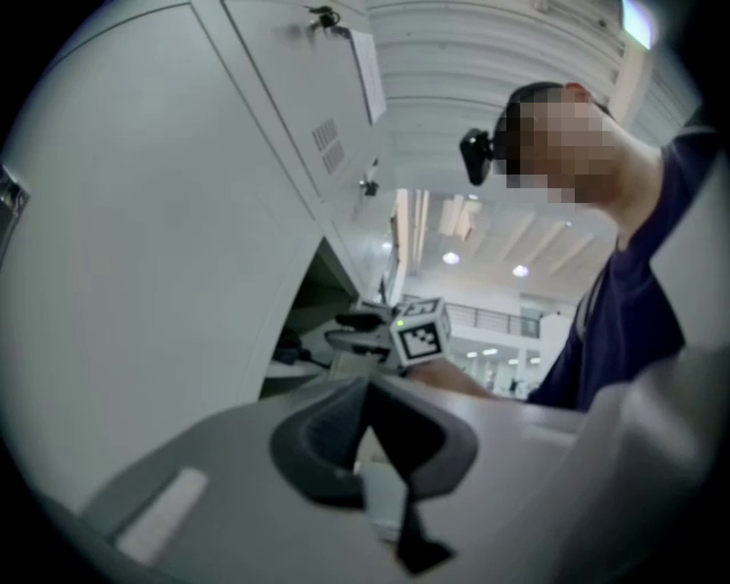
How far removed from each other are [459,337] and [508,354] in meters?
2.004

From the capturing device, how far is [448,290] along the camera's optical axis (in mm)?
5761

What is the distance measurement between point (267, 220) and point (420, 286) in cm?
616.8

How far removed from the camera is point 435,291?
5.835 metres

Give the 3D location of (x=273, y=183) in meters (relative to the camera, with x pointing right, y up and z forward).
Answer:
(-0.089, 0.104, 0.137)

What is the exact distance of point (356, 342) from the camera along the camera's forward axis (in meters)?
0.254

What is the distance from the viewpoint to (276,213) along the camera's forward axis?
0.152m

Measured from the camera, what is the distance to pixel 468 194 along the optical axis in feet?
4.067

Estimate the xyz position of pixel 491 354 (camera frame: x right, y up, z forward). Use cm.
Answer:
(440.9, -222.6, 512.8)

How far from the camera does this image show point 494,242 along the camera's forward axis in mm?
4342

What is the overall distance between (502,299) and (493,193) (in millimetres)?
5591

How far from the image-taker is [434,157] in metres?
1.197

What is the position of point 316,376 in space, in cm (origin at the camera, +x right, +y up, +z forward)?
(-13.5, -23.1, 42.7)

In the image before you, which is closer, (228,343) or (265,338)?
(228,343)

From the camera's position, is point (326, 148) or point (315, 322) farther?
point (315, 322)

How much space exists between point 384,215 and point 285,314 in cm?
46.9

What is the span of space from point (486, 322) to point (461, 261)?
227.2cm

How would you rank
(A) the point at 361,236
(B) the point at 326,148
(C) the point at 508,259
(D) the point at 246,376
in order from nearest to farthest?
(D) the point at 246,376, (B) the point at 326,148, (A) the point at 361,236, (C) the point at 508,259

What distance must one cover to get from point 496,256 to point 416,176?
5156mm

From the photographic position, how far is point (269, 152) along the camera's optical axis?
0.397 ft

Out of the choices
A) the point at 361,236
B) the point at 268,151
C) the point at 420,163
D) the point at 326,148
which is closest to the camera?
the point at 268,151

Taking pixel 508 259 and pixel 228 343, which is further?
pixel 508 259

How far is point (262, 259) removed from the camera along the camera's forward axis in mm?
150
